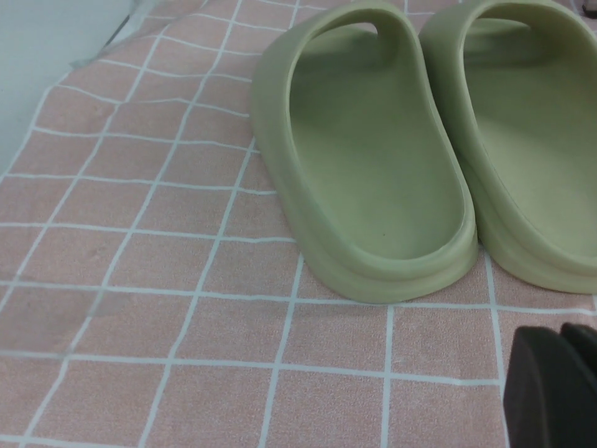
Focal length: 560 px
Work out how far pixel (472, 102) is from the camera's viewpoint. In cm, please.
The depth is 34.9 cm.

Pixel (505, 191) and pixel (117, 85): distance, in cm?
They're about 29.5 cm apart.

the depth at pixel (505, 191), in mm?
Maybe 261 mm.

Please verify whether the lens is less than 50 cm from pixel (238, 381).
yes

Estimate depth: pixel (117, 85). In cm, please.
Looks like 42.4 cm.

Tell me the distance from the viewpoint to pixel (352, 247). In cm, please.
It's about 25.1 cm away.

